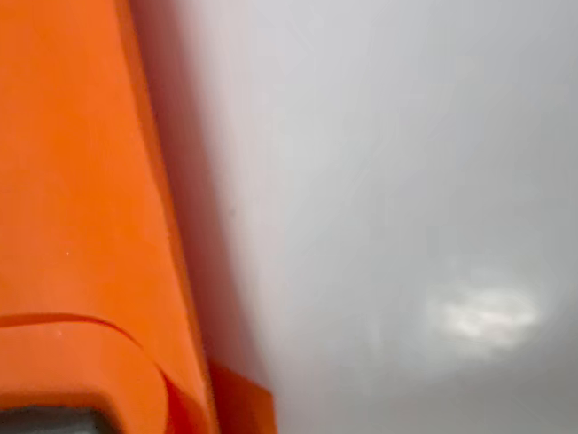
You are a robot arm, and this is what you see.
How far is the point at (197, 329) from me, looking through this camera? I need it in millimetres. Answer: 85 mm
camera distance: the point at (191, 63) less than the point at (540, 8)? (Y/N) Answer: N
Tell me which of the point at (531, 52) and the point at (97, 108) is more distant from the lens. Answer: the point at (97, 108)
